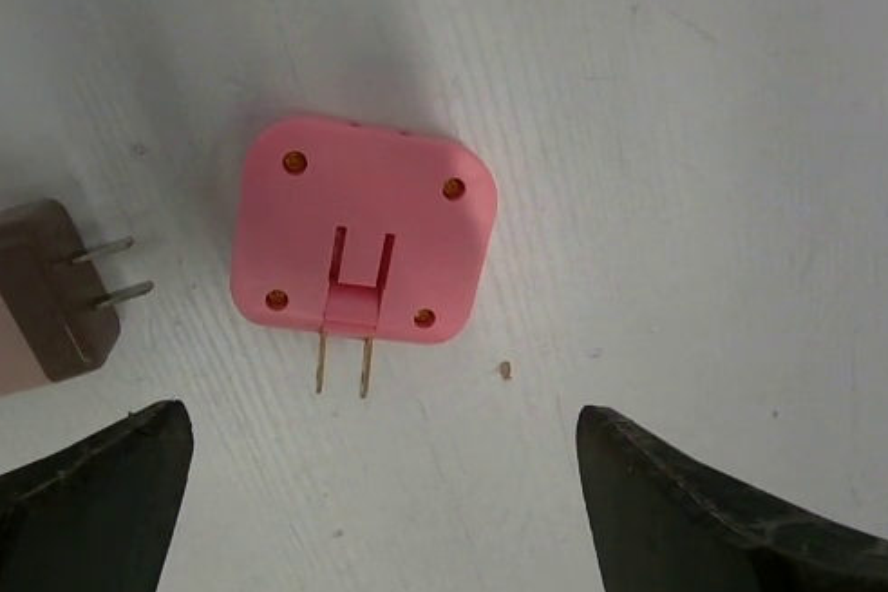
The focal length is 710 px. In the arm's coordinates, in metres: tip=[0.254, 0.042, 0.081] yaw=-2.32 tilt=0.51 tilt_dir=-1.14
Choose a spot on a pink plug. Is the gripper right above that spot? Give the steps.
Pink plug: pixel (366, 223)
Where the gripper would land: (351, 332)
Gap right in the picture ≈ 0.005 m
Gap up in the picture ≈ 0.030 m
Picture right, in the arm's axes = (cos(yaw), sin(yaw)) = (cos(-2.32), sin(-2.32)) = (-0.681, -0.732)
Picture up, in the arm's axes = (-sin(yaw), cos(yaw)) = (0.732, -0.681)
Move = gap right × picture right + gap up × picture up = 0.005 × (-0.681, -0.732) + 0.030 × (0.732, -0.681) = (0.019, -0.024) m
New position = tip + move = (0.254, 0.042) + (0.019, -0.024) = (0.273, 0.018) m
Distance to move = √(0.019² + (-0.024)²) = 0.031 m
Lined up (within 0.02 m)? 0.031 ≥ 0.02, so no
